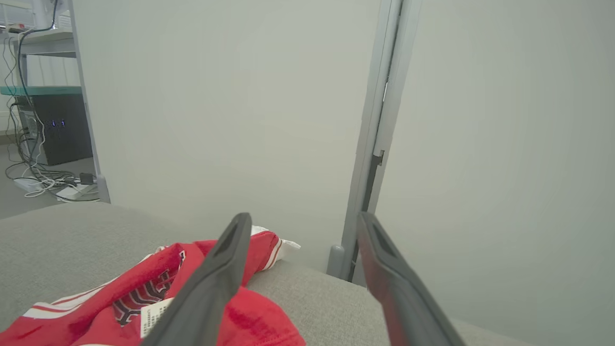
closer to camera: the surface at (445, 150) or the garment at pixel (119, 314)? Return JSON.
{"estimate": "garment at pixel (119, 314)"}
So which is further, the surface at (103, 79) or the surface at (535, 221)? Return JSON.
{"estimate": "surface at (103, 79)"}
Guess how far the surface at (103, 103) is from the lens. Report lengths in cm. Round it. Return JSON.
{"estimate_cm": 88}
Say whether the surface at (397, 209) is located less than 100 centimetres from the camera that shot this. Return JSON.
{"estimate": true}
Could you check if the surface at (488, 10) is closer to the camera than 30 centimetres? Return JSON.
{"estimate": false}
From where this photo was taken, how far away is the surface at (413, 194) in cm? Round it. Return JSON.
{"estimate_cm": 56}
